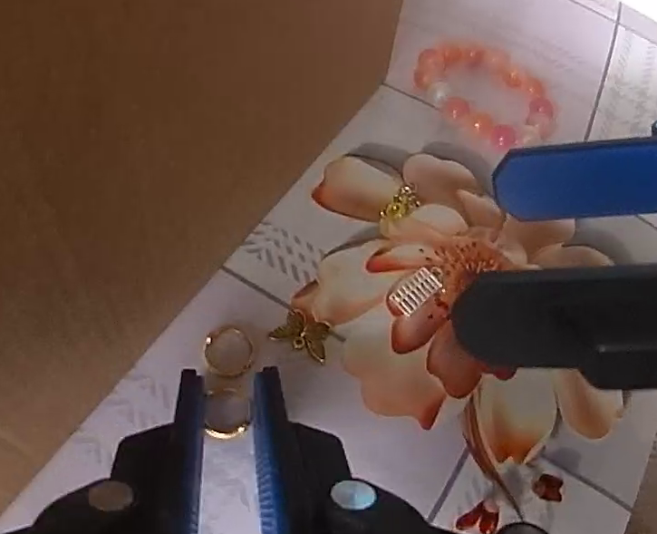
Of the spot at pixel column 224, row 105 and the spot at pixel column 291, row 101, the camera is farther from the spot at pixel column 291, row 101.
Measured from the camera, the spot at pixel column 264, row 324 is 13.8 cm away.
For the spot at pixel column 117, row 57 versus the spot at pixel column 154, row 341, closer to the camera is the spot at pixel column 117, row 57.
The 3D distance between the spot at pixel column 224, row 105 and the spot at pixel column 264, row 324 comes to 6.0 cm.
